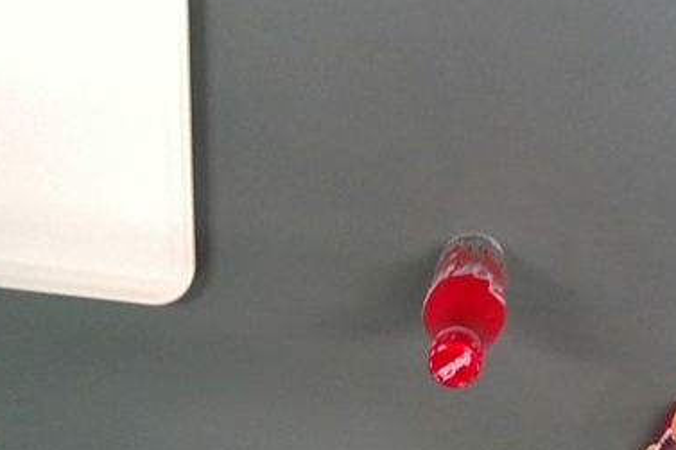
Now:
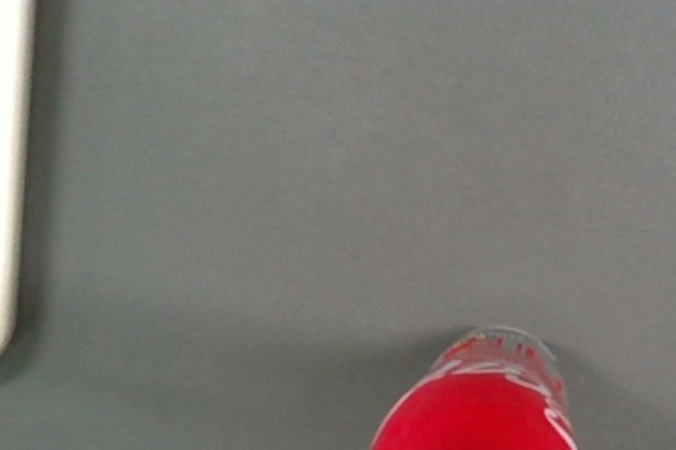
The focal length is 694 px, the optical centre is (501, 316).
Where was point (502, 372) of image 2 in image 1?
[471, 271]
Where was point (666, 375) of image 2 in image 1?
[566, 266]
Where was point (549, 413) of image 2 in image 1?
[491, 287]
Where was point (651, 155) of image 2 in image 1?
[548, 144]
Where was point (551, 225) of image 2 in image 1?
[495, 187]
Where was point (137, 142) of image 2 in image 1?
[257, 158]
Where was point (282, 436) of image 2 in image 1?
[355, 316]
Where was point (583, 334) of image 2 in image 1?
[518, 246]
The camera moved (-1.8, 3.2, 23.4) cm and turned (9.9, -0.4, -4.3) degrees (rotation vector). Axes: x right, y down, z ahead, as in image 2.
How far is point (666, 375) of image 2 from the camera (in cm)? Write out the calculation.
Same point in image 1: (566, 266)
Lens distortion: small
Corrected for the turn = (566, 266) rotated by (-9.9, 0.4, 4.3) degrees = (570, 391)
Disparity in x = 570 − 666 = -96 px
Pixels from centre = 570 − 501 = 69 px
Depth = (focal length × move right − pixels from centre × move ahead) / disparity = (694 × (-1.8) − 69 × 23.4) / (-96) = (-1249.2 − 1614.6) / (-96) = -2863.8 / (-96) = 29.8 cm
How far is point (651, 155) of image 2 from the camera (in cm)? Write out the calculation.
Same point in image 1: (548, 144)
Lens distortion: small
Corrected for the turn = (548, 144) rotated by (-9.9, 0.4, 4.3) degrees = (560, 271)
Disparity in y = 271 − 155 = 116 px
Pixels from centre = 271 − 316 = -45 px
Depth = (focal length × move down − pixels from centre × move ahead) / disparity = (694 × 3.2 − (-45) × 23.4) / 116 = (2220.8 − (-1053)) / 116 = 3273.8 / 116 = 28.2 cm
